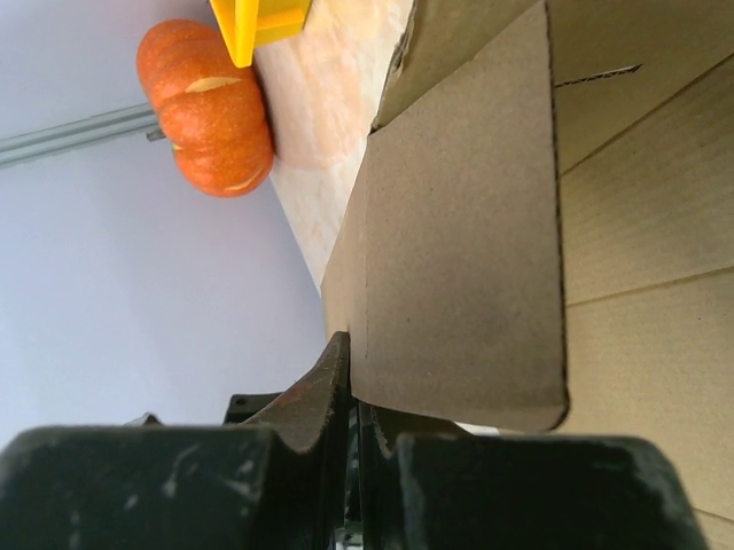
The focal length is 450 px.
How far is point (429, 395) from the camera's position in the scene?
0.264ft

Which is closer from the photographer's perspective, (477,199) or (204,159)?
(477,199)

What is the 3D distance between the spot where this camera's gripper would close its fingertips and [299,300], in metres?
0.644

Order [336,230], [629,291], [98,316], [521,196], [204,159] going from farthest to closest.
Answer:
[98,316] > [204,159] > [336,230] > [629,291] > [521,196]

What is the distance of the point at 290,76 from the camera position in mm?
457

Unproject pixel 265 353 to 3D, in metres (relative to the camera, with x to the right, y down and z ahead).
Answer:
(-0.170, 0.126, 0.756)

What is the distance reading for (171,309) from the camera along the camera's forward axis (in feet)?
2.400

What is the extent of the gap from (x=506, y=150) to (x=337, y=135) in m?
0.345

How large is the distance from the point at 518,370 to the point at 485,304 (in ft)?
0.039

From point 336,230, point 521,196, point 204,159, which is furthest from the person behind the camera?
point 204,159

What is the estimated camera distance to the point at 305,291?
0.787 m

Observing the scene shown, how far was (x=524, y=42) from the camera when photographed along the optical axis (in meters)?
0.071

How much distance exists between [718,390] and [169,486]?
18.2cm

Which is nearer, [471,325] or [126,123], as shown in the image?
[471,325]

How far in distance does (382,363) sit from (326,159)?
1.265 ft

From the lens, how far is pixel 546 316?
0.207 feet

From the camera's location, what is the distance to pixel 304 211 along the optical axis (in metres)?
0.623

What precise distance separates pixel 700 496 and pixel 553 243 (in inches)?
7.03

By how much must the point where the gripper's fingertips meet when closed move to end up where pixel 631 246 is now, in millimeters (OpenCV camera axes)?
(100, -32, 14)

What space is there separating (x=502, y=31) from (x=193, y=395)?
0.747 meters

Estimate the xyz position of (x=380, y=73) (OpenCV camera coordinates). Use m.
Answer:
(0.009, -0.131, 0.286)

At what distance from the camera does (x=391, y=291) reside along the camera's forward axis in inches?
3.71

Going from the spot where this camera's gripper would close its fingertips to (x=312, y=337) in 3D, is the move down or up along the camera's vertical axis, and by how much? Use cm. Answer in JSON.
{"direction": "down", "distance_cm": 8.1}

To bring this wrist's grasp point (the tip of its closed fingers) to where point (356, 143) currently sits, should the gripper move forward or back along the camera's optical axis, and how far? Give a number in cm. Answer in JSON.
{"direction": "forward", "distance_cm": 21.9}

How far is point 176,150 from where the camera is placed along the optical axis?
1.864 feet

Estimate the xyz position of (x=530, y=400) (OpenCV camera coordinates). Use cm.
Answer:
(2.3, 1.7, 6.4)

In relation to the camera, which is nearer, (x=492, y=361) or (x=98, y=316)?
(x=492, y=361)
